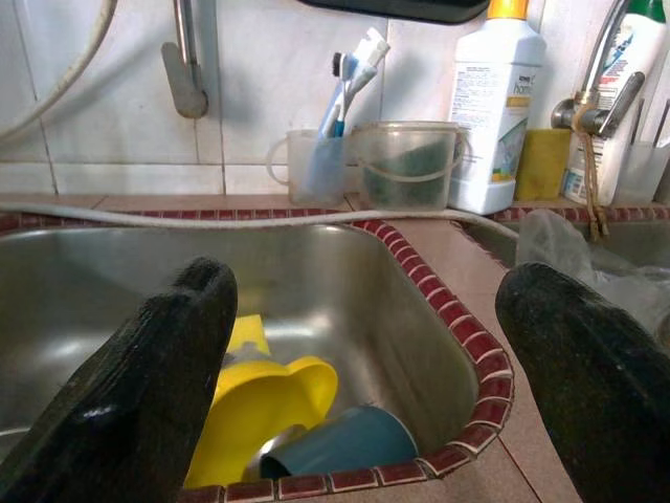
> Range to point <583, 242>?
~49.2 cm.
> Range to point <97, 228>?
~42.2 cm.
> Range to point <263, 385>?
~30.4 cm.
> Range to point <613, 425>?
~6.4 cm.
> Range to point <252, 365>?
~31.7 cm.
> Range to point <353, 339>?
~46.1 cm.
